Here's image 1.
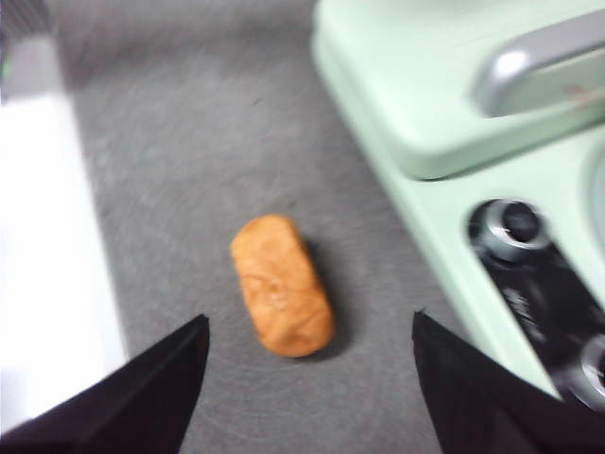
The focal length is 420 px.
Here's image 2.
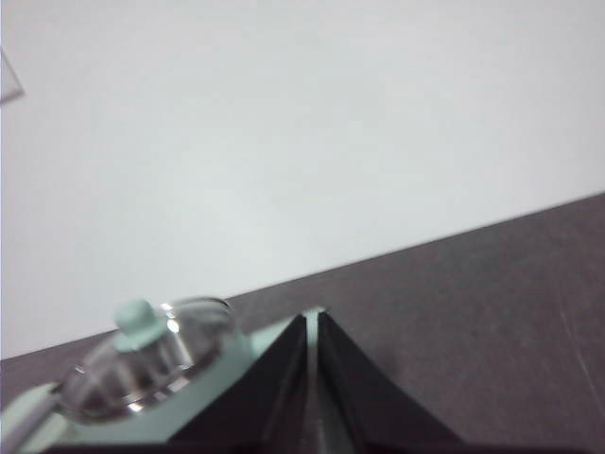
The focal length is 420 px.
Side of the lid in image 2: left.
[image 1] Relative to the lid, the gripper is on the left.
